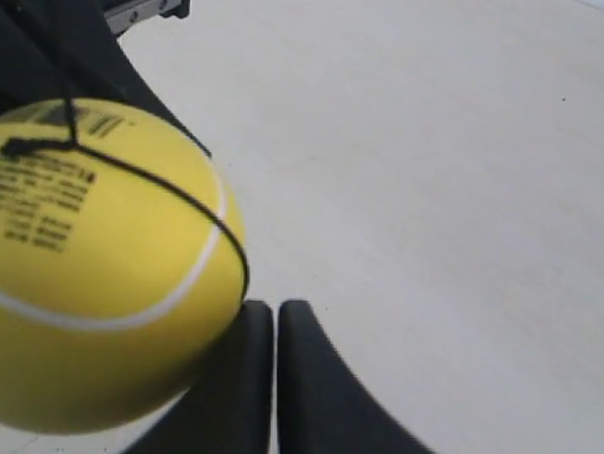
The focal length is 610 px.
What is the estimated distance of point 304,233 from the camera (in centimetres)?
36.8

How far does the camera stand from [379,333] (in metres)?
0.319

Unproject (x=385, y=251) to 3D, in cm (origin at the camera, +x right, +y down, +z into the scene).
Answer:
(4.9, 1.4, 35.7)

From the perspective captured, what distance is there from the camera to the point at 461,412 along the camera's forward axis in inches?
11.40

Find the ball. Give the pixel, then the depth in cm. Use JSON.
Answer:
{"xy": [68, 262], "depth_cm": 9.0}

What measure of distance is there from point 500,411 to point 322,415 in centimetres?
23.6

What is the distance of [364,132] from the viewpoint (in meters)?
0.437

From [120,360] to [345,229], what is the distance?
28.2 cm

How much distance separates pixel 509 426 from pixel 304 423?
23.6 centimetres

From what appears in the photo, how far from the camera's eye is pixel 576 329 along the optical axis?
320 mm

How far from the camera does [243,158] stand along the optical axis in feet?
1.373

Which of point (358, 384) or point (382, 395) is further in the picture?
point (382, 395)

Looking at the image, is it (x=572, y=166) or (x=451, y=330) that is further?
(x=572, y=166)

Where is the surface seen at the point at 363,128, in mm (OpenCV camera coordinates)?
(45, -72, 440)

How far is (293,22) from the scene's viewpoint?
0.556 m

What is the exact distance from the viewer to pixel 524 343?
1.032 feet

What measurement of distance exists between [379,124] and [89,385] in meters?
0.374

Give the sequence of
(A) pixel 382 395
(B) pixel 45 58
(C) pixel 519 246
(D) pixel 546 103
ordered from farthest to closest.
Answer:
(D) pixel 546 103, (C) pixel 519 246, (A) pixel 382 395, (B) pixel 45 58
